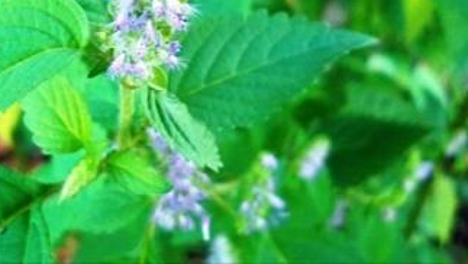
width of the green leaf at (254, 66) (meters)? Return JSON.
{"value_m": 0.027}
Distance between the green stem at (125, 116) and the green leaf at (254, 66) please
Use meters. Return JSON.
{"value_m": 0.041}
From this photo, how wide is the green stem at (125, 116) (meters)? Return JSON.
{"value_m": 0.003}
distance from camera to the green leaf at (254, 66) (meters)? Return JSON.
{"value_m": 0.491}
